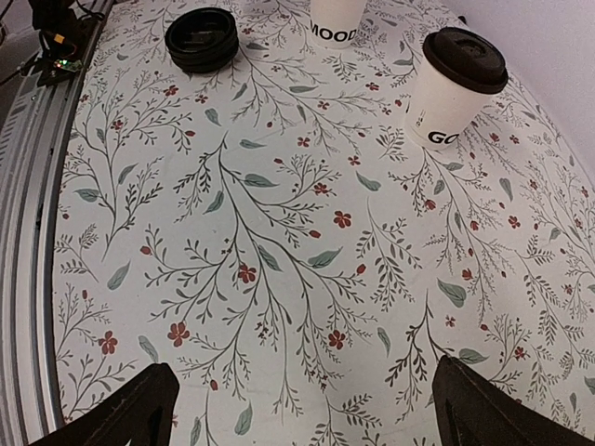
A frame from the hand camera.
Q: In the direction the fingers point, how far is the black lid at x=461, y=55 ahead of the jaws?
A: 19.8 cm
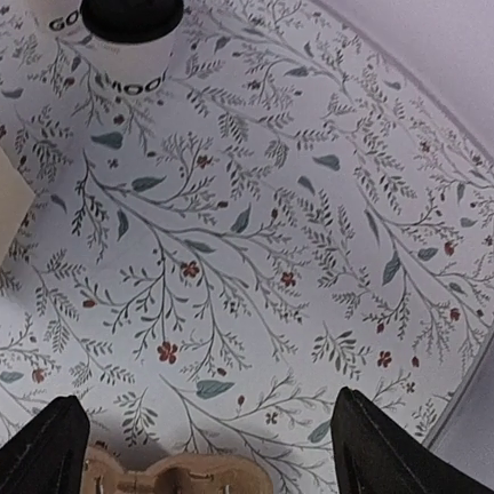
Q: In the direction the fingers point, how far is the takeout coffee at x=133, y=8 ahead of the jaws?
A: 26.3 cm
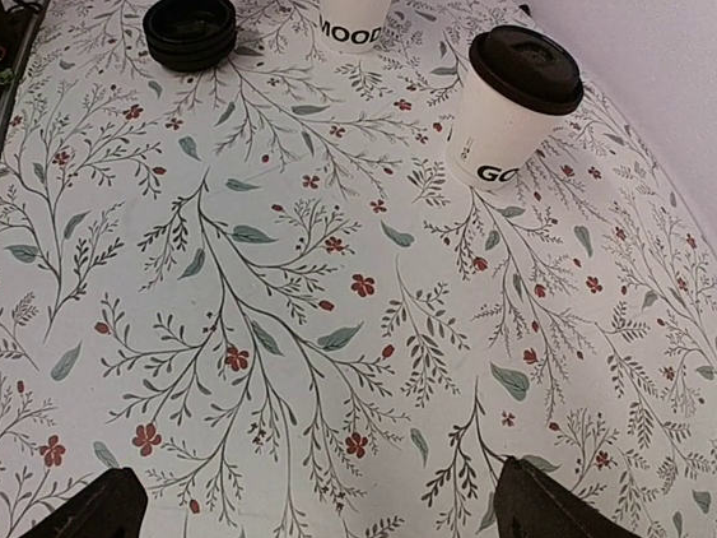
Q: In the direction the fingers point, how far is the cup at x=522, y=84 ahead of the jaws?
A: 20.5 cm
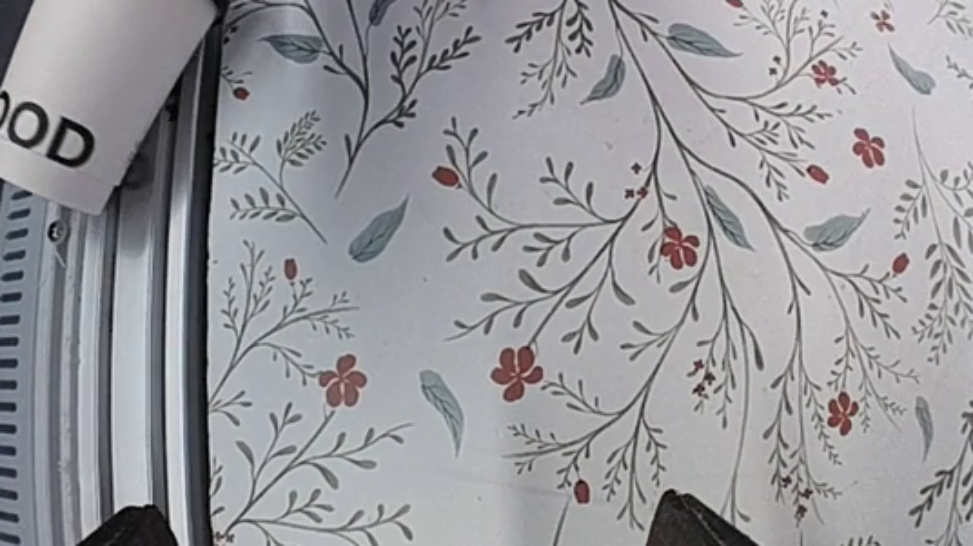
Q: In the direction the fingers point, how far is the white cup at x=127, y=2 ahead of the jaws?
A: 16.2 cm
